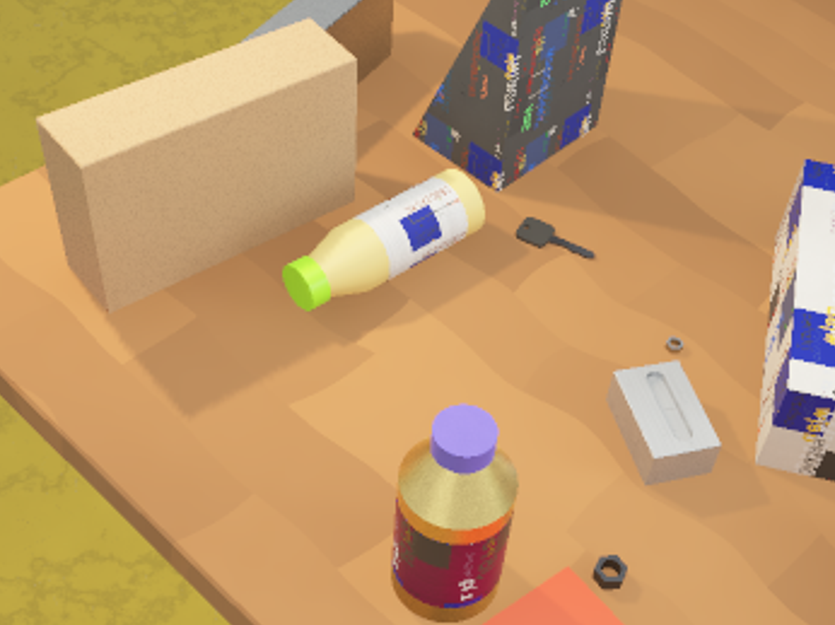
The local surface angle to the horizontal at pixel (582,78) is 90°.
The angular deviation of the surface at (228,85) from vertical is 90°.
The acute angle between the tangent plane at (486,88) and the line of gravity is 0°.
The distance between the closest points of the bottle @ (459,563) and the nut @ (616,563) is 50 mm.
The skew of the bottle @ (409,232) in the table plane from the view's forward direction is 46°.
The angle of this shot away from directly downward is 43°.
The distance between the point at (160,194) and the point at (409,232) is 148 mm.
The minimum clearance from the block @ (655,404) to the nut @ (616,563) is 57 mm.
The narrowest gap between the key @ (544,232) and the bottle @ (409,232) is 27 mm.
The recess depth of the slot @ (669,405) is 5 mm.
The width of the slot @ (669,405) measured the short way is 12 mm.
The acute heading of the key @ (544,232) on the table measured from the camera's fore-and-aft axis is 64°.
